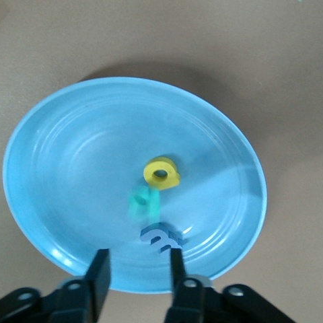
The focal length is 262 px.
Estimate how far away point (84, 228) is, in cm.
23.4
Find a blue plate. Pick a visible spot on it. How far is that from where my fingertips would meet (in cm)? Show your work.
Where the fingertips would meet: at (139, 263), depth ≈ 16.4 cm
Blue plate: at (66, 176), depth ≈ 20.9 cm
Ahead = object depth − fingertip depth = 20.9 − 16.4 = 4.5 cm
Right of the fingertips ≈ -6.2 cm
Down from the fingertips ≈ -5.3 cm
Total distance = √(ahead² + right² + down²) = √(4.5² + (-6.2)² + (-5.3)²) = 9.3 cm
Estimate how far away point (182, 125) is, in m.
0.180
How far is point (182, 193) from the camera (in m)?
0.210
